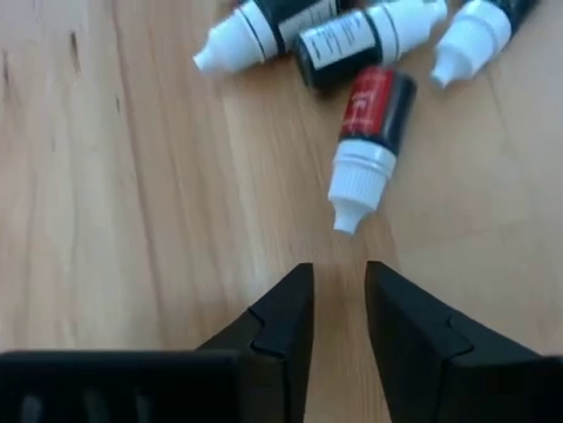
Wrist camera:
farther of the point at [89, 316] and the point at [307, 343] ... the point at [89, 316]
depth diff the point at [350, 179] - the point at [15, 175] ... -3.2 centimetres
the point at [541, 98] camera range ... 11.7 centimetres
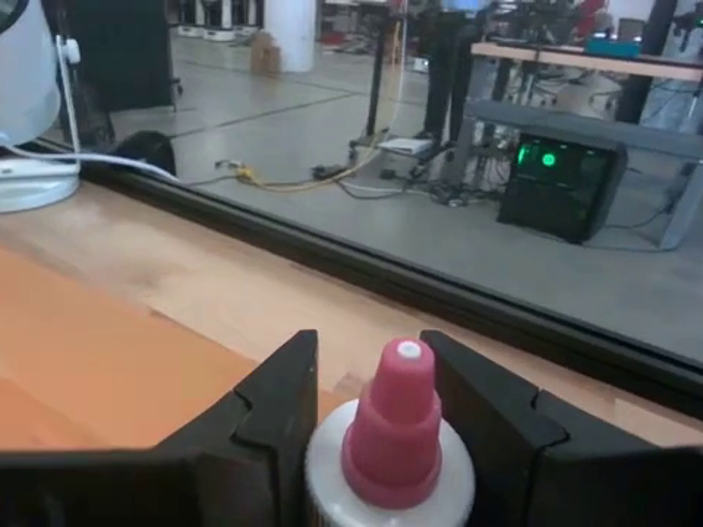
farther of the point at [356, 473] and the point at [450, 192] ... the point at [450, 192]
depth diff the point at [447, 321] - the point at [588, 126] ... -202.3 centimetres
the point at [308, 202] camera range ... 257.3 centimetres
